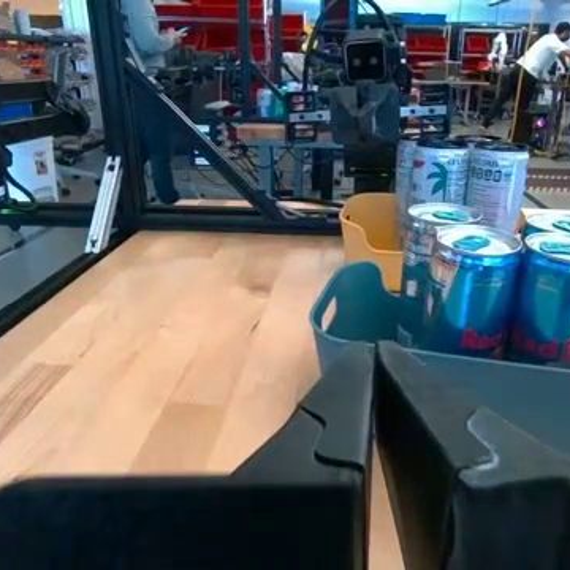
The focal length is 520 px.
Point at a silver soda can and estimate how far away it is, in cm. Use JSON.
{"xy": [499, 159], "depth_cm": 49.9}
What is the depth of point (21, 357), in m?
0.442
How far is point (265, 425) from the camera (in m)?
0.363
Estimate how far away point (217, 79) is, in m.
3.307
